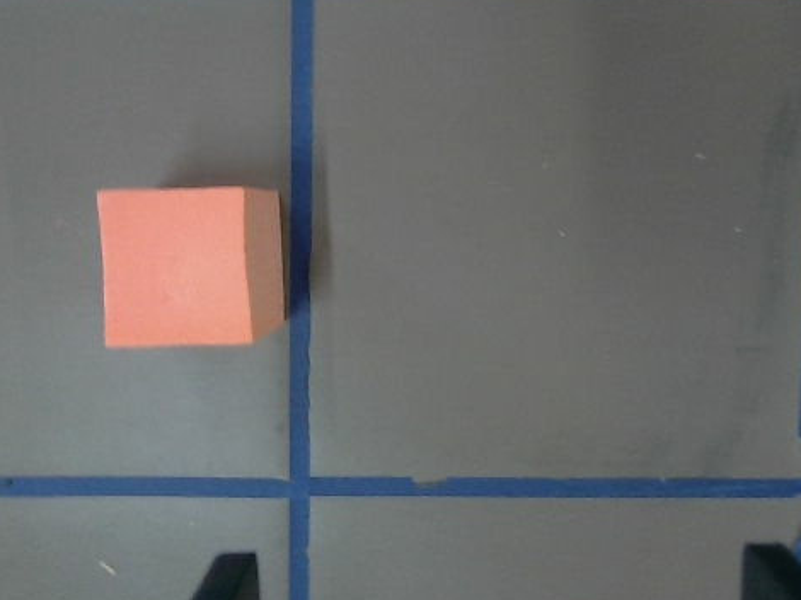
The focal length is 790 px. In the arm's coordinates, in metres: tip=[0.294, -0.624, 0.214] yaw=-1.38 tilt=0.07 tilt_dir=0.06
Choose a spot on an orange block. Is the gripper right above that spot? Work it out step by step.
Orange block: pixel (191, 254)
Spot straight below the gripper: (459, 384)
Offset right in the picture ≈ -0.106 m
Offset up in the picture ≈ 0.064 m
Picture right, in the arm's axes = (cos(yaw), sin(yaw)) = (cos(-1.38), sin(-1.38)) = (0.190, -0.982)
Picture up, in the arm's axes = (-sin(yaw), cos(yaw)) = (0.982, 0.190)
Move = offset right * picture right + offset up * picture up = -0.106 * (0.190, -0.982) + 0.064 * (0.982, 0.190) = (0.043, 0.116) m
New position = tip + move = (0.294, -0.624) + (0.043, 0.116) = (0.337, -0.508) m
Length of the move = sqrt(0.043^2 + 0.116^2) = 0.124 m
Lined up (within 0.02 m)? 0.124 >= 0.02, so no
